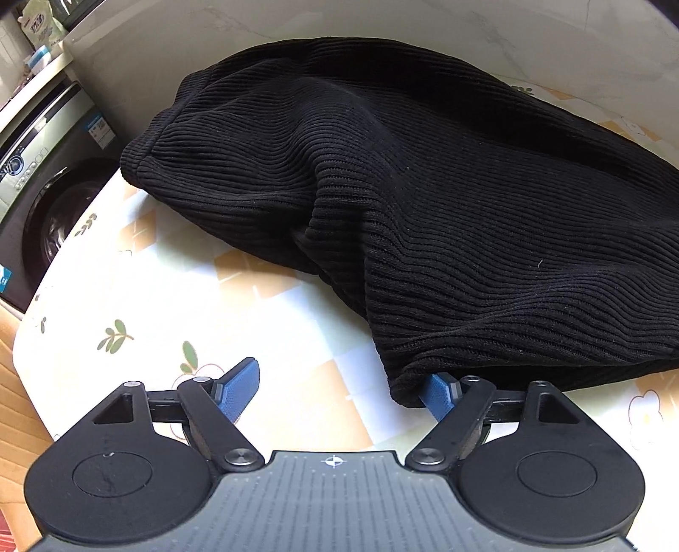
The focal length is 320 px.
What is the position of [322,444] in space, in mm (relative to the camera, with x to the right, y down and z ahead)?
(-9, 82, 147)

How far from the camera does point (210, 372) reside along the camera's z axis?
177 millimetres

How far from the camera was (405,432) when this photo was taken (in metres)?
0.143

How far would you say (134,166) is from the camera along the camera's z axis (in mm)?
226

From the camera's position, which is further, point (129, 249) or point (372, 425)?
point (129, 249)

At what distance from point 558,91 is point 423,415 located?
20.76 inches

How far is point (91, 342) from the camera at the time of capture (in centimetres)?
20.4

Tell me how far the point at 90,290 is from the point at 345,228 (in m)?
0.260

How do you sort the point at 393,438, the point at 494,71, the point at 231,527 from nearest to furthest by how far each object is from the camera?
the point at 231,527 → the point at 393,438 → the point at 494,71

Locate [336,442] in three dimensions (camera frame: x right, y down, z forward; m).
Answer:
(-0.002, 0.080, 0.146)

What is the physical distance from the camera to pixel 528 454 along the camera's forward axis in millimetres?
52

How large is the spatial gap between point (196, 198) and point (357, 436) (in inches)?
7.10

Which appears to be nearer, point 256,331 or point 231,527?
point 231,527

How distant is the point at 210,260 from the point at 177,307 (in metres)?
0.043

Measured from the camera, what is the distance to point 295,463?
0.057 metres

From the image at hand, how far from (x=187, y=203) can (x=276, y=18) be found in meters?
0.456

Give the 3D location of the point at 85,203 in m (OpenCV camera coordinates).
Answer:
(-0.745, -0.238, 0.674)

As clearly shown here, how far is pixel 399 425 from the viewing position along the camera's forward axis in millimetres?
146

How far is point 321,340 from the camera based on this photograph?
177 millimetres

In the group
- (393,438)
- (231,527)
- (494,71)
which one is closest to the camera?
(231,527)

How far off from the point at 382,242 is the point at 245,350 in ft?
0.336

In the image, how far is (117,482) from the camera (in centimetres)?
4.1

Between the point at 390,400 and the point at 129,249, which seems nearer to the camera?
the point at 390,400
